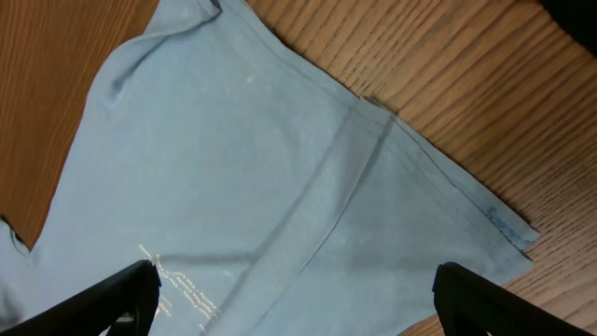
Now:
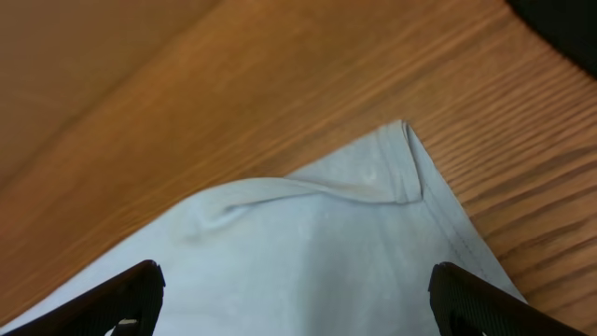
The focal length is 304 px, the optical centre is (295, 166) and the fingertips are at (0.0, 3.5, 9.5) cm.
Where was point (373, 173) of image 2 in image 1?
[185, 9]
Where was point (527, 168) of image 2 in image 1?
out of view
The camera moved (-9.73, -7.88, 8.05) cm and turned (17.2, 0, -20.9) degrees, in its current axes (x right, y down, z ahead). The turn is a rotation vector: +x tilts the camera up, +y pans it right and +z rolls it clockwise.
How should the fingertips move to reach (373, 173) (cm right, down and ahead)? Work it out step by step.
In image 1: (185, 9)
Lens distortion: small
Without the rotation = (185, 9) rotated by (-17.2, 0, 20.9) degrees = (238, 85)
Shift in x = 238 - 373 = -135 px
Pixels from centre = 238 - 295 = -57 px
Depth = (focal length × move right - pixels from centre × move ahead) / shift = (304 × (-9.73) - (-57) × 8.05) / (-135) = (-2957.92 - (-458.85)) / (-135) = -2499.07 / (-135) = 18.5 cm
Right of the camera = (x - centre x) × depth / focal length = (373 - 295) × 18.5 / 304 = 4.7 cm
Down from the camera = (y - centre y) × depth / focal length = (173 - 166) × 18.5 / 304 = 0.4 cm
Offset = (right, down, depth) - fingertips = (4.7, 0.4, 18.5) - (0.0, 3.5, 9.5) = (4.7, -3.1, 9.0) cm
Would the fingertips close on that exact spot? no
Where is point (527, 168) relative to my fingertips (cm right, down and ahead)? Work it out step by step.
In image 1: out of view, so can't triangulate
Depth by eye ≈ 16.0 cm
Right of the camera ≈ 12.4 cm
Down from the camera ≈ 0.1 cm
Offset = (right, down, depth) - fingertips = (12.4, 0.1, 16.0) - (0.0, 3.5, 9.5) = (12.4, -3.4, 6.5) cm
Would the fingertips close on that exact spot? no
